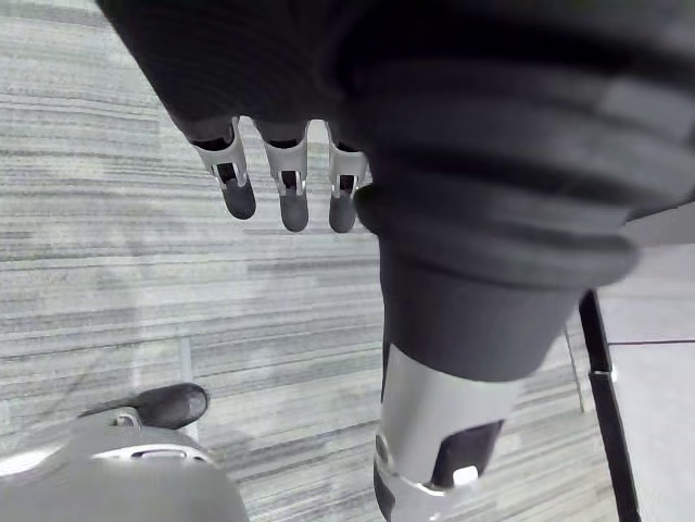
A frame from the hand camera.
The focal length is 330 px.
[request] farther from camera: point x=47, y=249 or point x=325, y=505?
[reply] Point x=325, y=505.
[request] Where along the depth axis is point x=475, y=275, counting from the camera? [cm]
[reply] About 6.2 centimetres.
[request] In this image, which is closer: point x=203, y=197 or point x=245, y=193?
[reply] Point x=245, y=193.
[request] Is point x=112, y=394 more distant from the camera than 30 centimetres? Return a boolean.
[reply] True
